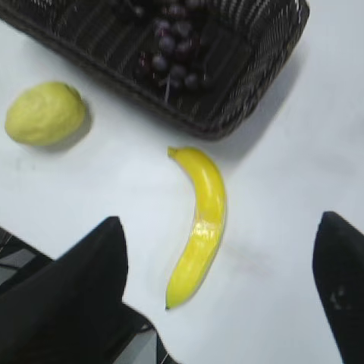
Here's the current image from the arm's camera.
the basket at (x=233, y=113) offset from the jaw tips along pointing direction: 23.8 cm
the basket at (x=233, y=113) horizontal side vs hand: Right
